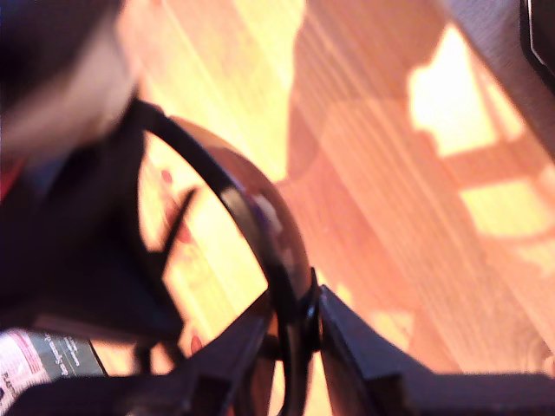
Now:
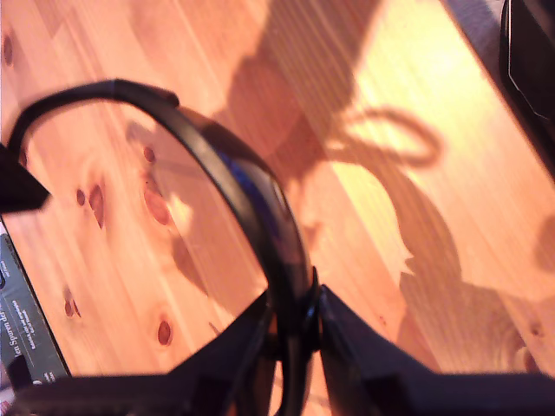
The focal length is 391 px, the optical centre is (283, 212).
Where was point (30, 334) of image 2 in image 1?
[73, 349]
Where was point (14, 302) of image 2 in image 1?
hidden
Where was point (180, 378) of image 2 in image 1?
on the gripper
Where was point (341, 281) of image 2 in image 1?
[361, 293]
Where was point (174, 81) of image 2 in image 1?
[184, 104]
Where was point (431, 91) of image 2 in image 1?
[437, 102]
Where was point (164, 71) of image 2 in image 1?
[173, 95]
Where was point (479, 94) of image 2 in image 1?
[486, 103]
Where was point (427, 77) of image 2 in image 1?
[432, 88]
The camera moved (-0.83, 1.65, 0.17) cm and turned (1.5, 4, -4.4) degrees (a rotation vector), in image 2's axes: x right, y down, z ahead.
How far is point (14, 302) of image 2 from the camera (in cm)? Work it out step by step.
Match in image 1: hidden, so can't triangulate
Depth ≈ 43.5 cm
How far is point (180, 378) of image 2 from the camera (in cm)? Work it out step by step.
Match in image 1: it moves with the camera, so can't triangulate
Depth ≈ 6.0 cm
